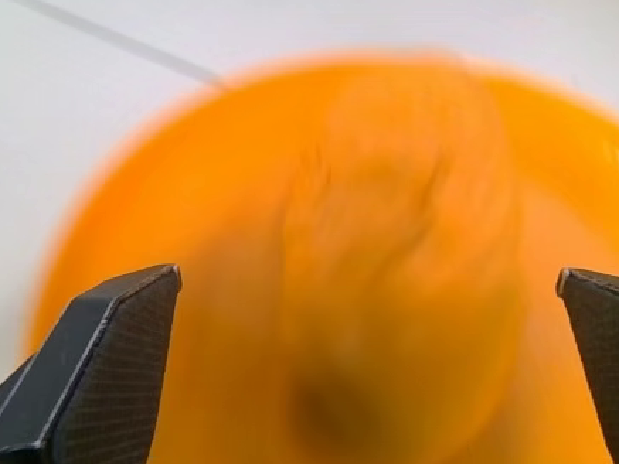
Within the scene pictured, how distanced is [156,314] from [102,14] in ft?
0.730

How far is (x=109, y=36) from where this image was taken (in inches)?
9.99

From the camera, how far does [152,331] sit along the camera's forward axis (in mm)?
86

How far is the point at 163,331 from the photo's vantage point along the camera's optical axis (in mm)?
93

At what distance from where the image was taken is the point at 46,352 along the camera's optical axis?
66 mm

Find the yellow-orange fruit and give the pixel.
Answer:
(400, 266)

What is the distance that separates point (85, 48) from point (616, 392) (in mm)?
242

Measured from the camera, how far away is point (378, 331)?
0.112 metres

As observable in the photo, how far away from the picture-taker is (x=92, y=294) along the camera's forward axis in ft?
0.258

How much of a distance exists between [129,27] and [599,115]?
204 millimetres

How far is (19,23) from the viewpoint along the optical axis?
0.251m

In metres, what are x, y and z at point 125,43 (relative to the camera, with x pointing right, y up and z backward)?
(-0.084, 0.086, -0.252)

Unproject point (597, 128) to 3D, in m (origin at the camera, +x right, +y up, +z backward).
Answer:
(0.105, 0.038, -0.209)

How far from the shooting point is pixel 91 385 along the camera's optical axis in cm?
6.4
